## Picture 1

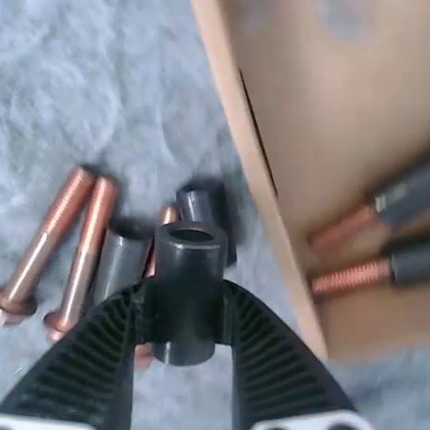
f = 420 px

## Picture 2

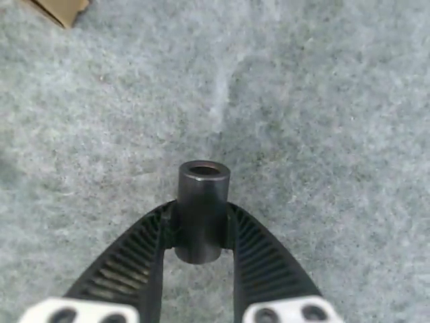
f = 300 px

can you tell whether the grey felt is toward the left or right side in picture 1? left
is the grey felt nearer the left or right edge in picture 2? right
